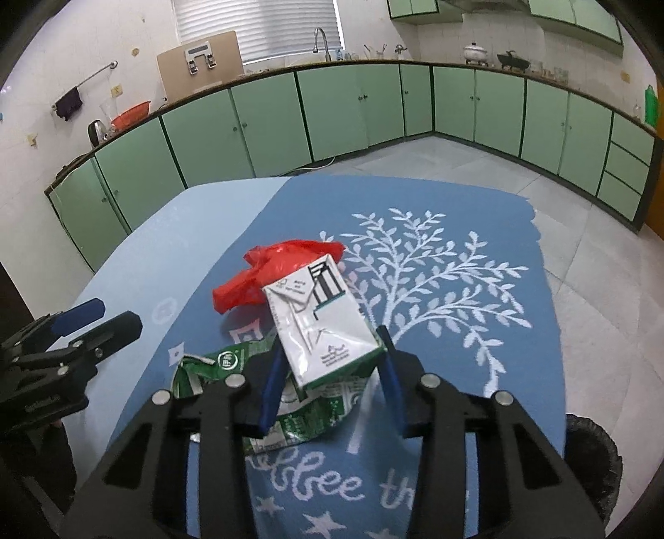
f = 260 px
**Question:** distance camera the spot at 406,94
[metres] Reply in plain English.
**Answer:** The picture puts the spot at 406,94 at a depth of 1.700 m.

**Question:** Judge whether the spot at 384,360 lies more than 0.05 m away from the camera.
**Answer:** yep

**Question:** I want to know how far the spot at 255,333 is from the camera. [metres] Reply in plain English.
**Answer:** The range from the camera to the spot at 255,333 is 0.168 m.

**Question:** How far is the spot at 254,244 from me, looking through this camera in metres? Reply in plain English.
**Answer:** By my estimate, the spot at 254,244 is 0.245 m from the camera.

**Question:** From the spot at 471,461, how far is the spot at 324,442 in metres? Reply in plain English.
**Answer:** Straight-line distance, the spot at 471,461 to the spot at 324,442: 0.078 m.

